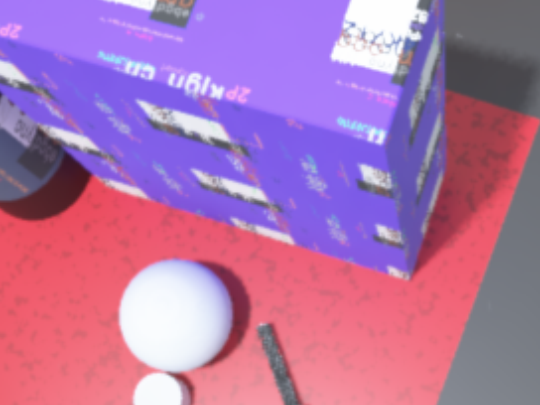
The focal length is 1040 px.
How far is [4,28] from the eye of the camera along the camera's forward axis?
1.094 ft

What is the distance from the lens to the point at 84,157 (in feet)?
1.585

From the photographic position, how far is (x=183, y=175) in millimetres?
444

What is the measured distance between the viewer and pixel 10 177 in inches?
18.79

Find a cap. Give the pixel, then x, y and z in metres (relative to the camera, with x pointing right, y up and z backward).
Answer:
(161, 400), at (-0.051, -0.092, -0.487)

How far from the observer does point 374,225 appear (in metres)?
0.410

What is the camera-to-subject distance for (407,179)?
38.1 cm
